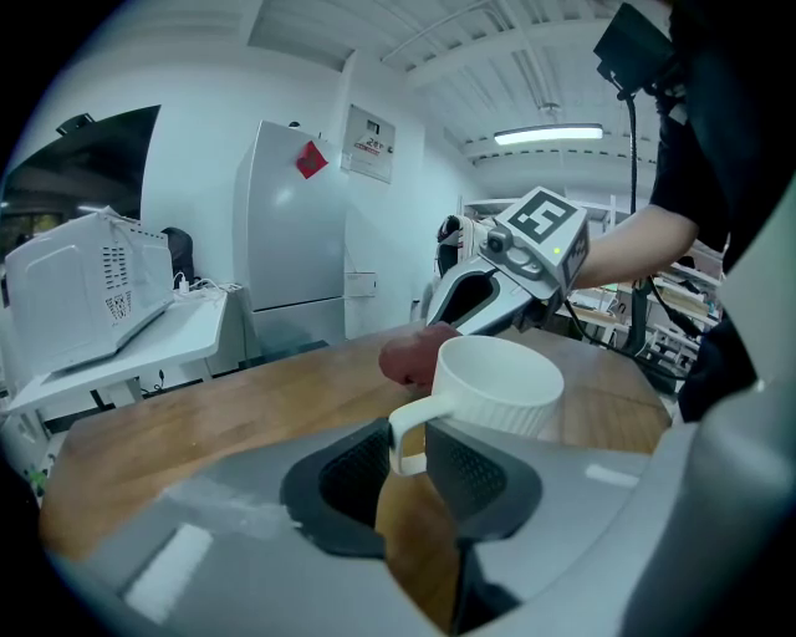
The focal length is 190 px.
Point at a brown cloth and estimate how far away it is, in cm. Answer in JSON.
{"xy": [407, 358], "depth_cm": 16.5}
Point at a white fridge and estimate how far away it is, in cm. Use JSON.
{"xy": [289, 227], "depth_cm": 73.9}
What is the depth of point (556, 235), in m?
0.13
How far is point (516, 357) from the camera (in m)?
0.14
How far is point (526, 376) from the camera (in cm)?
12.9
